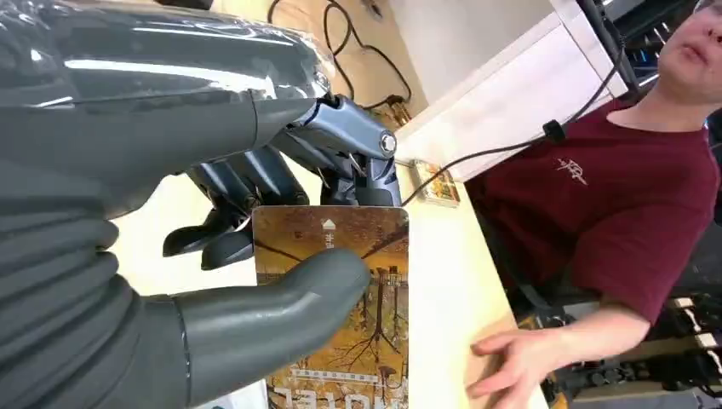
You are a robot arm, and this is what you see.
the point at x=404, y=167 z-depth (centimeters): 51
